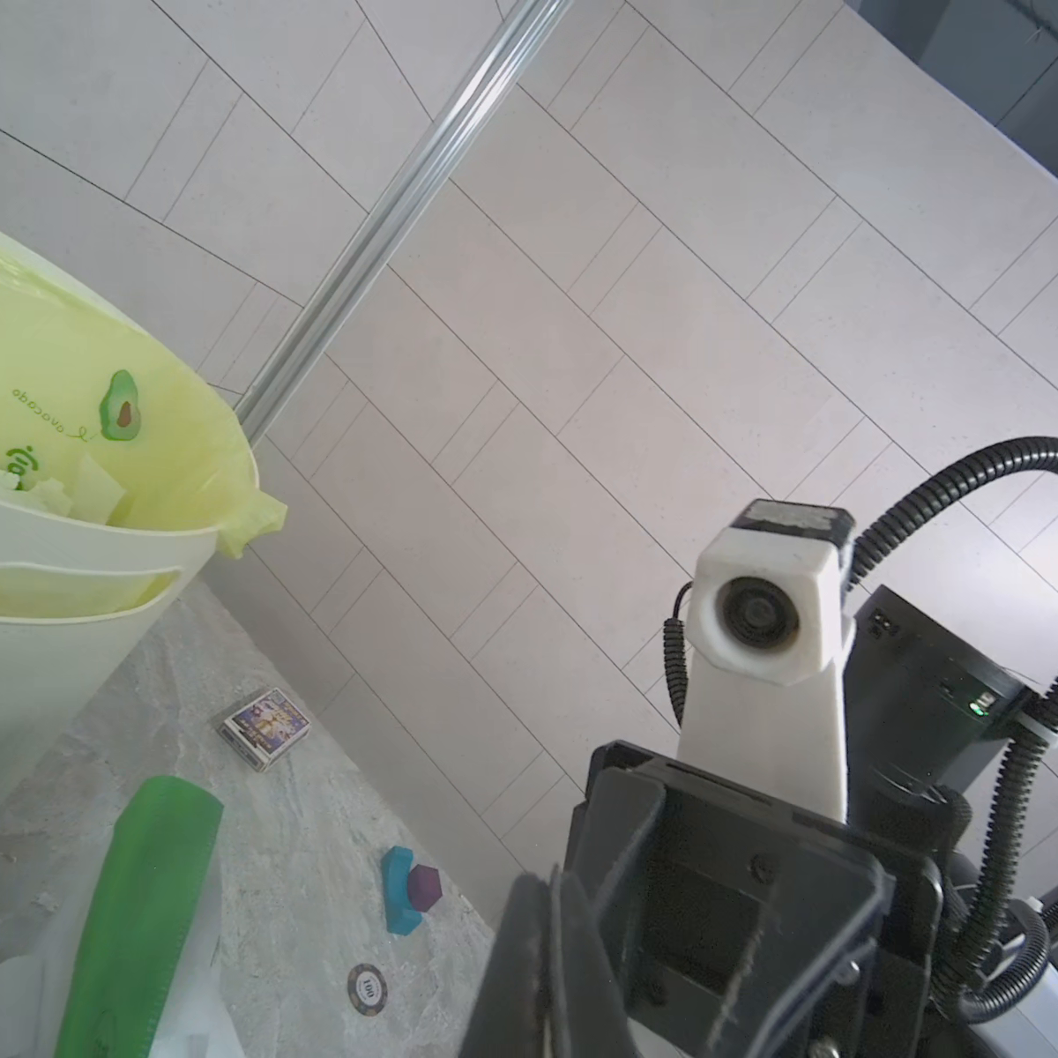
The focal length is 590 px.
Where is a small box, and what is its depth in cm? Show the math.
Position in the image: (267, 725)
Edge pixels: (237, 750), (291, 702)
Size in the image = √((291 − 237)² + (750 − 702)²) = 72 px
Actual size ≈ 7.5 cm
Distance from the camera = focal length × actual size ÷ size in the image = 590 × 7.5 ÷ 72 = 61.5 cm
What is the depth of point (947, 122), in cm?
57.8
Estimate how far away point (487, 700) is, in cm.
72.6
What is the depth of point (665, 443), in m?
0.661
